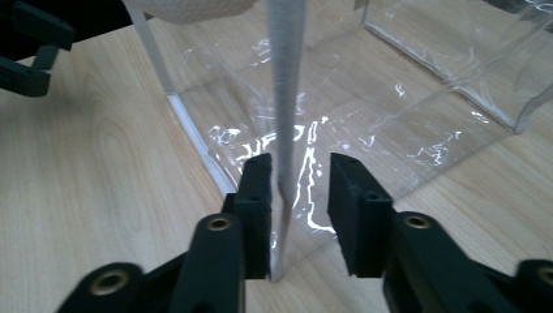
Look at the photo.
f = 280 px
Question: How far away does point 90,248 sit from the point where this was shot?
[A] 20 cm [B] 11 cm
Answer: A

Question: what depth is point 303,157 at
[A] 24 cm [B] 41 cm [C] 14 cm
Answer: A

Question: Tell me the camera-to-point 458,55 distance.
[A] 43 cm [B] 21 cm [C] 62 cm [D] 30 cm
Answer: D

